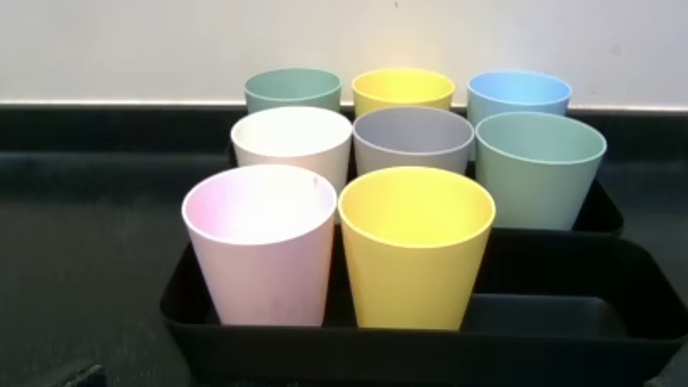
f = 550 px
distance to the spot at pixel 174,211 minus distance to the spot at pixel 405,185 = 13.5 cm
range to the spot at pixel 432,372 = 27.1 cm
lens-to-spot at pixel 135,80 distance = 50.7 cm
dist the spot at pixel 405,185 to the spot at pixel 174,211 = 21.8 cm
lens-to-spot at pixel 293,228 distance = 30.8 cm
